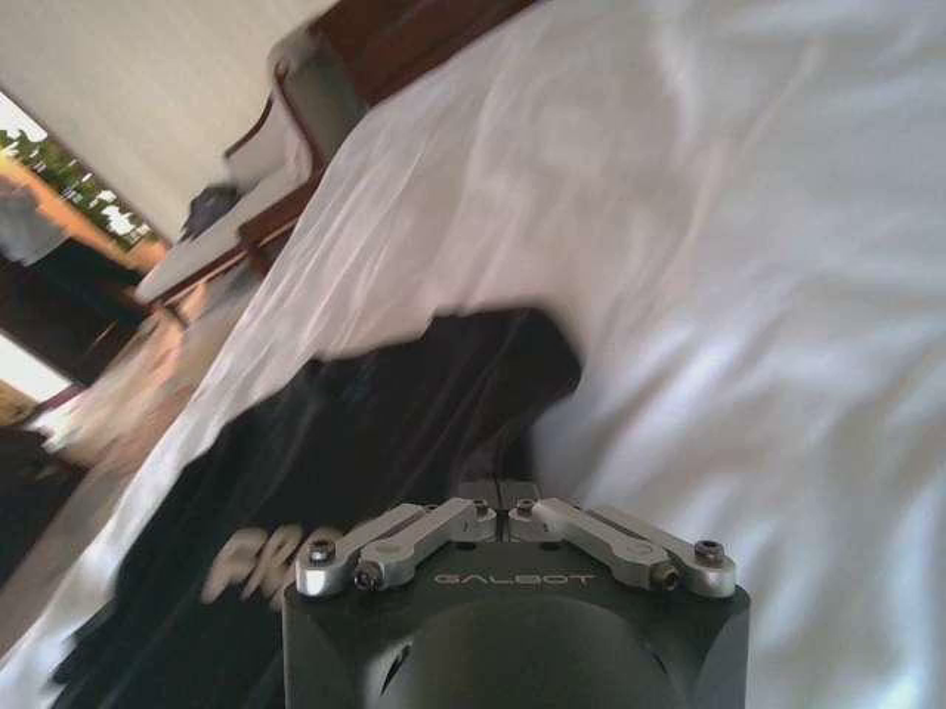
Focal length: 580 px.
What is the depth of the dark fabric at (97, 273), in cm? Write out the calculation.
True size ≈ 38.6 cm
Edges: (83, 302), (106, 257)
Size in the image = sqrt((106 - 83)^2 + (302 - 257)^2) = 51 px
Distance from the camera = focal length * true size / size in the image = 580 * 38.6 / 51 = 439.0 cm
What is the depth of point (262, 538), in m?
0.459
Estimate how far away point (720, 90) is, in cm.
51.4
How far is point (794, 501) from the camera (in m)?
0.266
